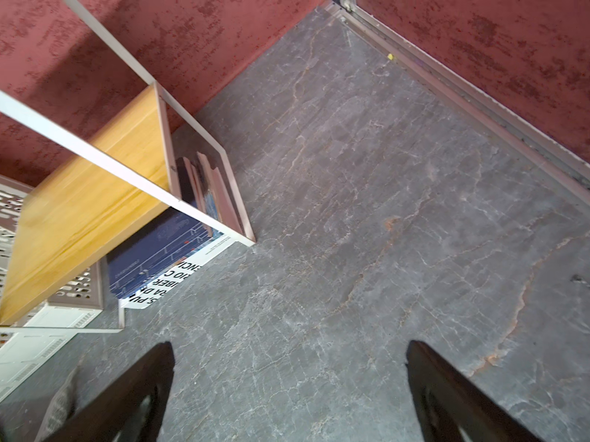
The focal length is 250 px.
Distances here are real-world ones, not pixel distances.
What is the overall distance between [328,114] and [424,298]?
0.286 meters

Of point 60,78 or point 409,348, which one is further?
point 60,78

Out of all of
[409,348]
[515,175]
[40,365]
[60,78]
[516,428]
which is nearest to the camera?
[516,428]

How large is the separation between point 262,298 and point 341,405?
0.482 ft

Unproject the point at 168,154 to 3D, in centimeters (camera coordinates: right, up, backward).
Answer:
(-13.9, 6.8, -26.6)

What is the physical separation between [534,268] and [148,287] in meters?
0.480

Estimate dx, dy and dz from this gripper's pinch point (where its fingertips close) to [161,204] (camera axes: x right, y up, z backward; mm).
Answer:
(-131, 65, -147)

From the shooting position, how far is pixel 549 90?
0.284 metres

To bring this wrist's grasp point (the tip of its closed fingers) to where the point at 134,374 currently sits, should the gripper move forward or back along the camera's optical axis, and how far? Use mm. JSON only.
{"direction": "back", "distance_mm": 19}

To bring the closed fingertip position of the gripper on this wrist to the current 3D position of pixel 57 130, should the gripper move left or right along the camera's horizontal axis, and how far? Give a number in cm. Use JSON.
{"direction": "left", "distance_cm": 15.5}

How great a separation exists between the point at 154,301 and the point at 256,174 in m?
0.268

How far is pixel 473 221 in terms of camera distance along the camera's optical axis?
0.278 metres

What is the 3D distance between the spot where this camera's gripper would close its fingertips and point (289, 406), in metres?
0.244

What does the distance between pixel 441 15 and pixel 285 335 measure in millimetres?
465

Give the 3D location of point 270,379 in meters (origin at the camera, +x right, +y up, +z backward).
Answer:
(-0.031, -0.182, -0.306)

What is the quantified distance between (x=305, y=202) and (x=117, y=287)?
310 mm

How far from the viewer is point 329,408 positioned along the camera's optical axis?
27.3cm

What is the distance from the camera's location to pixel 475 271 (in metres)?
0.263

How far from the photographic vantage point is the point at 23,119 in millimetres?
145

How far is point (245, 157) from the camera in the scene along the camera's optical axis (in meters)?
0.449

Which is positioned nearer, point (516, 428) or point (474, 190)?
point (516, 428)

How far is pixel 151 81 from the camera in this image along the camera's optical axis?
0.336 metres

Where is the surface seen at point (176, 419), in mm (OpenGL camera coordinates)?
(-162, -253, -337)

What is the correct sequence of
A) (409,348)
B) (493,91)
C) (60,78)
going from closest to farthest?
(409,348) → (493,91) → (60,78)

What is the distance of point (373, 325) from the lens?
0.283 meters

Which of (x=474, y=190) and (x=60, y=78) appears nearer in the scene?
(x=474, y=190)

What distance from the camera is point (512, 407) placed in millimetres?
222
